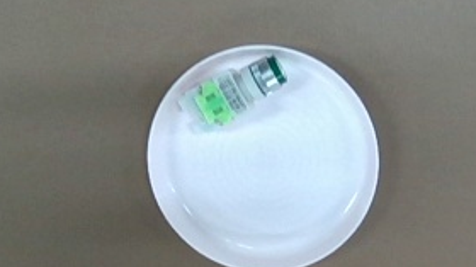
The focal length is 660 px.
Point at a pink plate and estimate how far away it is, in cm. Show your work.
Position in the image: (272, 198)
Endpoints: (181, 76), (346, 241)
Size in pixels = sqrt((346 - 181)^2 + (241 - 76)^2) = 233 px
True size: about 18.4 cm
Distance = focal length * true size / size in pixels = 660 * 18.4 / 233 = 52.1 cm
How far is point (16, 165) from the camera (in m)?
0.546
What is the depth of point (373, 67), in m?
0.521
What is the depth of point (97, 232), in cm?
55.8
